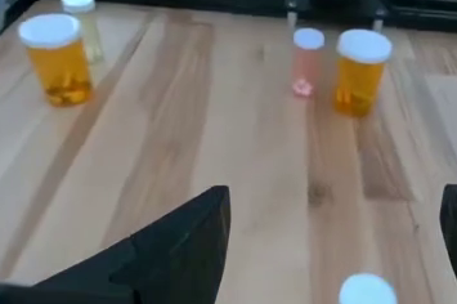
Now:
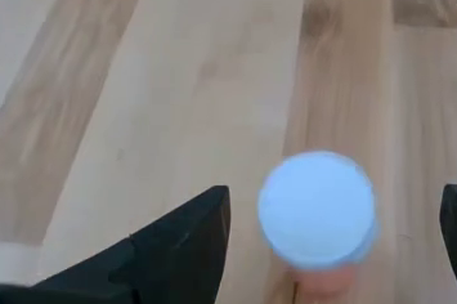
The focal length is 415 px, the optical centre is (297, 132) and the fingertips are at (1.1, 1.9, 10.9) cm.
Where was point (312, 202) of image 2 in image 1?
[367, 300]
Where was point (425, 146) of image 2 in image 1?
[397, 279]
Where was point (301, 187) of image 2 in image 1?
[360, 293]
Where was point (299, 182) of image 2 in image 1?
[358, 290]
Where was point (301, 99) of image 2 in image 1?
[315, 248]
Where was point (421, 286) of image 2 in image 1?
out of view
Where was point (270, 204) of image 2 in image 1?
[348, 302]
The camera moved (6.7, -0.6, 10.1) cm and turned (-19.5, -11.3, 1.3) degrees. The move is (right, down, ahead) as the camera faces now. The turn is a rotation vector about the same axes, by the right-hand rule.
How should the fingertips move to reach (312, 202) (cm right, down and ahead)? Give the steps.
Same point in image 1: (367, 300)
Lens distortion: small
Corrected for the turn = (367, 300) rotated by (19.5, 11.3, -1.3) degrees = (449, 152)
Shift in x = 449 - 312 = 137 px
Pixels from centre = 449 - 297 = 152 px
Depth = (focal length · move right - pixels from centre · move ahead) / shift = (415 · 6.7 - 152 · 10.1) / 137 = (2780.5 - 1535.2) / 137 = 1245.3 / 137 = 9.1 cm
Right of the camera = (x - centre x) · depth / focal length = (312 - 297) · 9.1 / 415 = 0.3 cm
Down from the camera = (y - centre y) · depth / focal length = (202 - 132) · 9.1 / 415 = 1.5 cm
From the fingertips = (right, down, depth) - fingertips = (0.3, 1.5, 9.1) - (1.1, 1.9, 10.9) = (-0.8, -0.4, -1.8) cm
If I closed now, would that point be between the fingertips? yes
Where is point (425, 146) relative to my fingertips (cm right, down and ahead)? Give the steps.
Same point in image 1: (397, 279)
Lens distortion: small
Corrected for the turn = (397, 279) rotated by (19.5, 11.3, -1.3) degrees = (483, 133)
Shift in x = 483 - 425 = 58 px
Pixels from centre = 483 - 297 = 186 px
Depth = (focal length · move right - pixels from centre · move ahead) / shift = (415 · 6.7 - 186 · 10.1) / 58 = (2780.5 - 1878.6) / 58 = 901.9 / 58 = 15.5 cm
Right of the camera = (x - centre x) · depth / focal length = (425 - 297) · 15.5 / 415 = 4.8 cm
Down from the camera = (y - centre y) · depth / focal length = (146 - 132) · 15.5 / 415 = 0.5 cm
From the fingertips = (right, down, depth) - fingertips = (4.8, 0.5, 15.5) - (1.1, 1.9, 10.9) = (3.7, -1.4, 4.6) cm
If I closed now, would that point be between the fingertips? no
